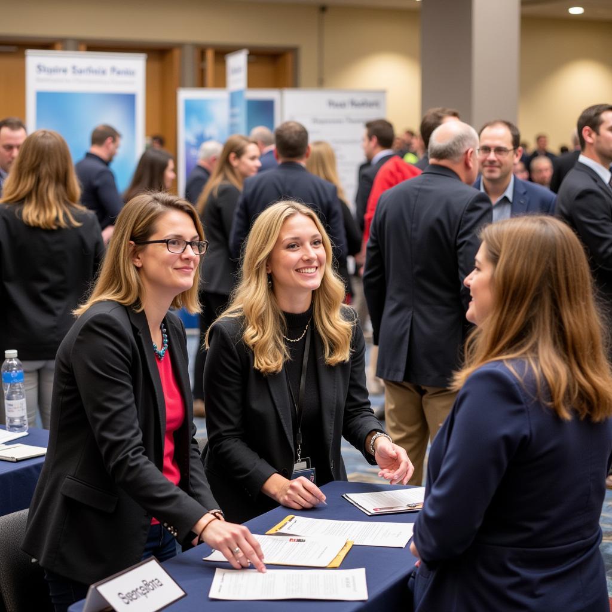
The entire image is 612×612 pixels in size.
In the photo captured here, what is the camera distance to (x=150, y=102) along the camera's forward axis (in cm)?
1344

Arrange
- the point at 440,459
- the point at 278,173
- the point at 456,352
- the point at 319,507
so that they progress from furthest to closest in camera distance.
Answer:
the point at 278,173, the point at 456,352, the point at 319,507, the point at 440,459

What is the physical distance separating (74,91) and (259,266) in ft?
18.7

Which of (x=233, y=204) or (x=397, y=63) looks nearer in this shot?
(x=233, y=204)

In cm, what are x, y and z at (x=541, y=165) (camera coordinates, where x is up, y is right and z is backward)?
(154, 258, -965)

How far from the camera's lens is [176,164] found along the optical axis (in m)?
13.6

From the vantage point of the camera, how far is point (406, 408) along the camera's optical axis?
3594 millimetres

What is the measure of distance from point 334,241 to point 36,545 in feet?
10.9

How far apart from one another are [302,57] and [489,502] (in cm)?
1279

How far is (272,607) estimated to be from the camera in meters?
1.58

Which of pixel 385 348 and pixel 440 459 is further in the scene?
pixel 385 348

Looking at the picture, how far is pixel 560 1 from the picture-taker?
1288 cm

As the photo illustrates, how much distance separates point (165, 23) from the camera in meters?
12.7

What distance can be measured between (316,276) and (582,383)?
3.73 ft

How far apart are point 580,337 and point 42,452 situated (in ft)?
5.73

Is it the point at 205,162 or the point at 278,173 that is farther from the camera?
the point at 205,162

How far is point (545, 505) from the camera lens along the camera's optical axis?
1.53 m

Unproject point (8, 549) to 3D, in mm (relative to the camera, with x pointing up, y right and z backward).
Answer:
(-562, -686, -2031)

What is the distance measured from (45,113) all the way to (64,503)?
20.6ft

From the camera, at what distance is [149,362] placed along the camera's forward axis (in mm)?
2035

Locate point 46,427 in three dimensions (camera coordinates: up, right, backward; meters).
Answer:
(-0.55, -1.17, -3.99)

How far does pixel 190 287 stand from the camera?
2.22m

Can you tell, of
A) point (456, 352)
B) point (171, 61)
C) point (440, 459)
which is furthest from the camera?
point (171, 61)
